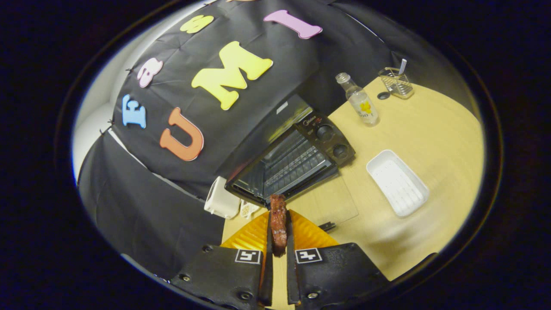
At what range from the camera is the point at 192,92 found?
1.796 feet

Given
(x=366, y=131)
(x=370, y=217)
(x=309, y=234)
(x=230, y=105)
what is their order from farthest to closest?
(x=230, y=105) > (x=366, y=131) > (x=370, y=217) > (x=309, y=234)

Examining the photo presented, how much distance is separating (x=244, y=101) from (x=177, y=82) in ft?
1.413

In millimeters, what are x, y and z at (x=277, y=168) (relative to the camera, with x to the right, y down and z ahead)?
(4, 43, 520)

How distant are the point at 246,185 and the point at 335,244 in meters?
0.400

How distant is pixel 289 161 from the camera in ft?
1.615

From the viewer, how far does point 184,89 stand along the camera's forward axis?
1.733 ft

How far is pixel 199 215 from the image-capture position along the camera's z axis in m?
0.726

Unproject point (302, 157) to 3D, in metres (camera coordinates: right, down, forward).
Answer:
(0.089, -0.004, 0.451)

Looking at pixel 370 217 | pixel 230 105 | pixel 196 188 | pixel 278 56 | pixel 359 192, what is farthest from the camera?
pixel 196 188

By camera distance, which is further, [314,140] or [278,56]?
[278,56]

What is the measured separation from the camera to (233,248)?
0.209ft

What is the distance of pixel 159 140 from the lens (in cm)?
68.0

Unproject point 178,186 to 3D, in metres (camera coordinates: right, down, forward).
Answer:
(-0.796, 0.257, 0.907)

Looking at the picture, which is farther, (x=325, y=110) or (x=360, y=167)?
(x=325, y=110)

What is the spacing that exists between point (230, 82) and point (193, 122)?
31.6cm

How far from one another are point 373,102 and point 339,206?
435 mm

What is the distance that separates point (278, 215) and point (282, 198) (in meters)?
0.028

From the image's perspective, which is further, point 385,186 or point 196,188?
point 196,188

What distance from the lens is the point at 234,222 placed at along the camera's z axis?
0.618 metres

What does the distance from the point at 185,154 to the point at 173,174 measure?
0.279 metres

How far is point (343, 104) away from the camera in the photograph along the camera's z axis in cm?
52.9

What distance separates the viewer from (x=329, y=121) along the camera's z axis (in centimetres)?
27.2
